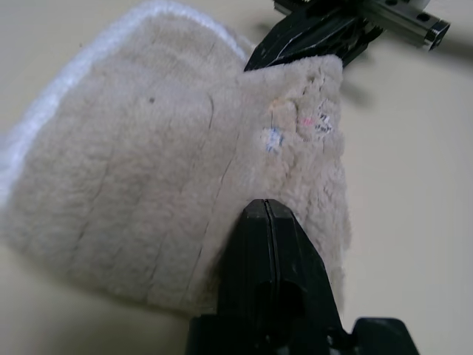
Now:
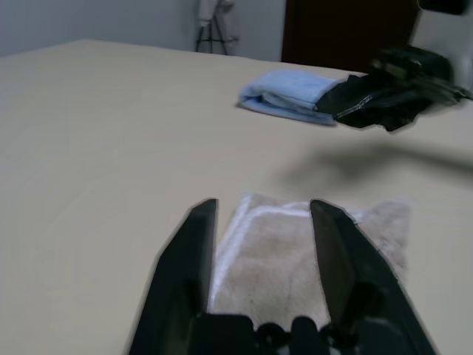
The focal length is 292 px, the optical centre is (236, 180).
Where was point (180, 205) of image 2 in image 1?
[55, 45]
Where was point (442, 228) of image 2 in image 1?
[396, 81]
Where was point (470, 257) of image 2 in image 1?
[421, 112]
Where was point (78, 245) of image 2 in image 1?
out of view
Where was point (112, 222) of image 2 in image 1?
out of view
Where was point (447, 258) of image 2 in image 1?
[397, 112]
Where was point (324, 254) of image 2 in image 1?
on the gripper
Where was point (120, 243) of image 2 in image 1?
out of view
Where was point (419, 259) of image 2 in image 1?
[367, 114]
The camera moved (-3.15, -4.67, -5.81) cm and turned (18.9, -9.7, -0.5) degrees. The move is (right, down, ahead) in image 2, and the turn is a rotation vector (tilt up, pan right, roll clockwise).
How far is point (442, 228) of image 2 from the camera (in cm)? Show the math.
Match in image 1: (396, 81)
Lens distortion: small
Without the rotation = (396, 81) rotated by (-18.9, 9.7, 0.5) degrees = (456, 177)
Disparity in y = 177 − 228 = -51 px
Pixels from centre = 177 − 180 = -3 px
Depth = (focal length × move down − pixels from centre × move ahead) ÷ disparity = (292 × (-4.67) − (-3) × (-5.81)) ÷ (-51) = (-1363.64 − 17.43) ÷ (-51) = -1381.07 ÷ (-51) = 27.1 cm
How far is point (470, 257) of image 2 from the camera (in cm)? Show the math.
Match in image 1: (421, 112)
Lens distortion: small
Without the rotation = (421, 112) rotated by (-18.9, 9.7, 0.5) degrees = (494, 209)
Disparity in y = 209 − 257 = -48 px
Pixels from centre = 209 − 180 = 29 px
Depth = (focal length × move down − pixels from centre × move ahead) ÷ disparity = (292 × (-4.67) − 29 × (-5.81)) ÷ (-48) = (-1363.64 − (-168.49)) ÷ (-48) = -1195.15 ÷ (-48) = 24.9 cm
